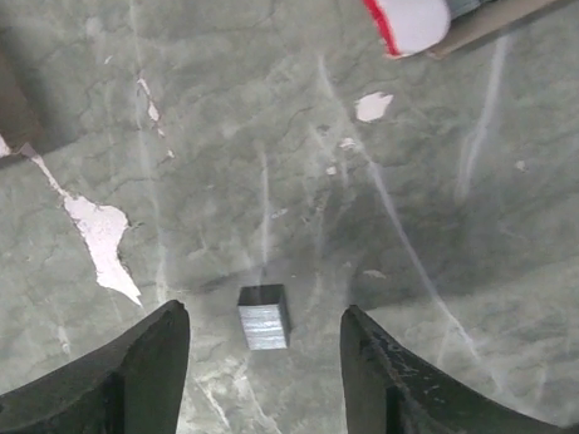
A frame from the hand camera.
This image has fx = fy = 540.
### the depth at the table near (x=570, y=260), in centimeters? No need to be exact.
roughly 14 centimeters

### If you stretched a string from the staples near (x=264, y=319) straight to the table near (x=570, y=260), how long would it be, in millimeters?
roughly 83 millimeters

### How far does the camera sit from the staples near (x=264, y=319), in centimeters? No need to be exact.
roughly 15 centimeters

